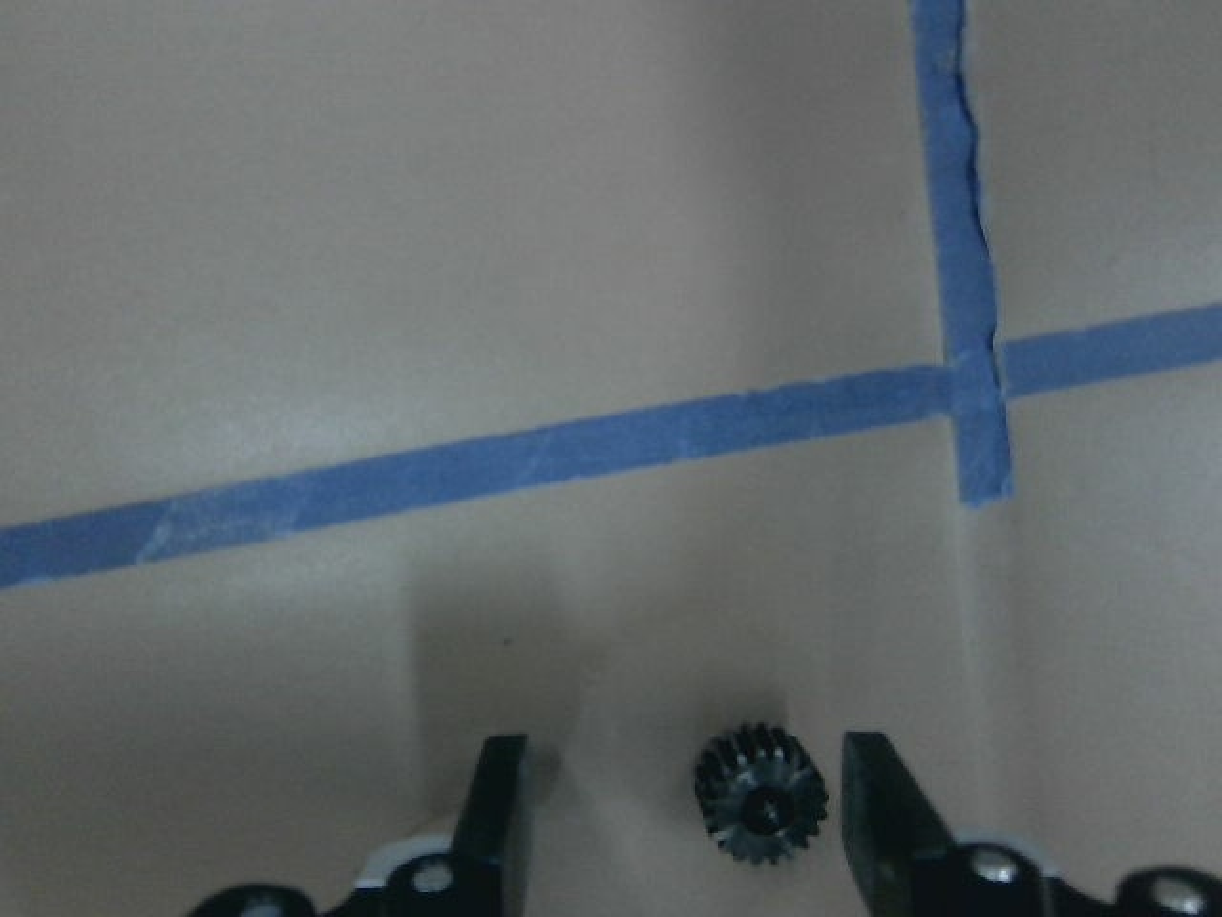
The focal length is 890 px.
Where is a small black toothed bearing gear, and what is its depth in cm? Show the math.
Pixel: (762, 795)
Endpoints: (704, 823), (811, 764)
Apparent size = √((811 − 704)² + (823 − 764)²) = 122 px
Actual size ≈ 2.1 cm
Depth = focal length × actual size ÷ apparent size = 890 × 2.1 ÷ 122 = 15.3 cm
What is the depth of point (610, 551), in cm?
15.3
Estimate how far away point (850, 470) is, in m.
0.155
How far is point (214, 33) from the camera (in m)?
0.136
